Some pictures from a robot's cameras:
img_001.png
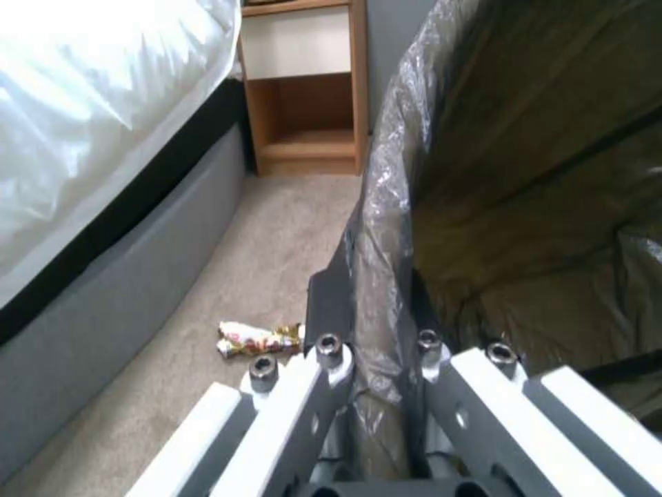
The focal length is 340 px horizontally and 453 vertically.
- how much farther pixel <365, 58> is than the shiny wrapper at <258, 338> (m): 0.645
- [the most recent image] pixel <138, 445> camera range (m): 0.602
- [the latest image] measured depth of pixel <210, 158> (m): 1.016
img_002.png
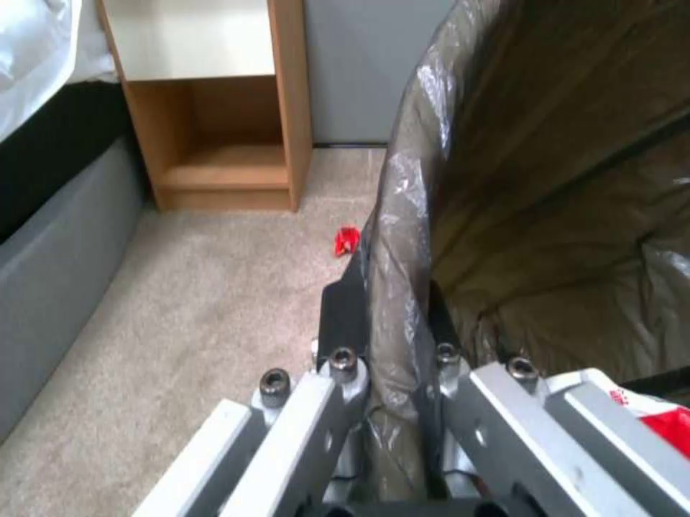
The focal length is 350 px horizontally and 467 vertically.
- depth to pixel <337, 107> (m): 1.189
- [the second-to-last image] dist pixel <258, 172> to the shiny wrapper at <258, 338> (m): 0.763
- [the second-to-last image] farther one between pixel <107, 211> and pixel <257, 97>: pixel <257, 97>
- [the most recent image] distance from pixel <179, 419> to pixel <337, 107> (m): 0.868
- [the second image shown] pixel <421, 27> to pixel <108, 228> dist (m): 0.934
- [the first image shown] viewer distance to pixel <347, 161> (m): 1.287
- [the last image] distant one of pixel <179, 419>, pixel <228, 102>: pixel <228, 102>
